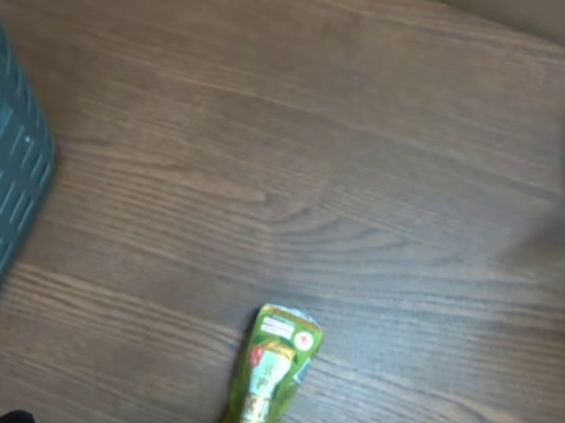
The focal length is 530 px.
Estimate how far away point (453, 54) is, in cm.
52.7
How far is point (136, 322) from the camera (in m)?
0.44
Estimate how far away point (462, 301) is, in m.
0.47
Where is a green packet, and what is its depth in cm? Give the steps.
Position in the image: (283, 343)
Endpoints: (231, 385), (287, 408)
Apparent span = sqrt((287 - 231)**2 + (408 - 385)**2) = 61 px
Actual span ~ 4.6 cm
Depth = focal length * actual span / apparent span = 530 * 4.6 / 61 = 40.0 cm
